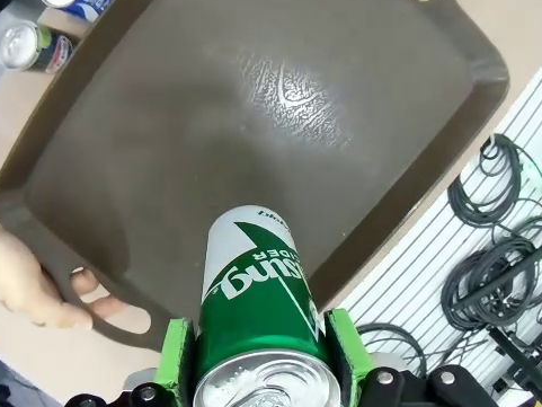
Input: Give the depth of the point at <525, 362> relative to the camera. (Unit: cm) Just the number.
Output: 63.8
Input: How far is the tray at <251, 107> to the point at <525, 362>, in cm? Just the number.
Output: 70.6
Input: For this image, determine the depth of the green can at <258, 323>. (Unit: cm) Just the number.
Output: 12.8
Input: how far away is the point at <144, 203> from the camera in this shot
(Unit: cm) Just the number.
Output: 34.3
Input: What's the camera depth reading for the tray at <251, 107>, in cm? Just the number.
Output: 32.7
Input: What's the camera depth reading for the point at <1, 45>, in cm? Just the number.
Output: 34.0
